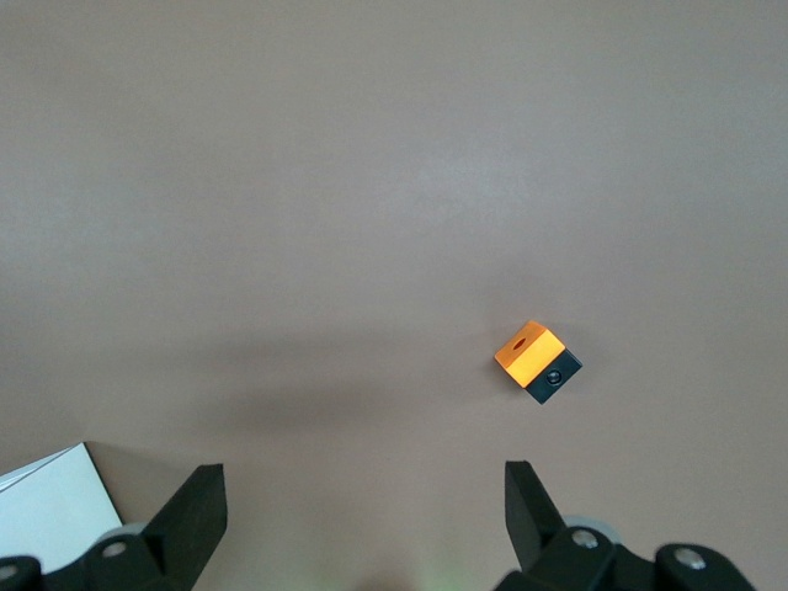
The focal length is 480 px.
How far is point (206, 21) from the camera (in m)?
0.604
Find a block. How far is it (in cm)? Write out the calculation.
Position in the image: (534, 357)
Edges: (515, 336), (561, 385)
Apparent size = √((561 - 515)² + (385 - 336)²) = 67 px
Real size ≈ 8.7 cm
Distance from the camera = focal length · real size / apparent size = 480 · 8.7 / 67 = 62.3 cm
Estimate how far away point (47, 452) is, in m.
0.668
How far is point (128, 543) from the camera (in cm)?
10.6
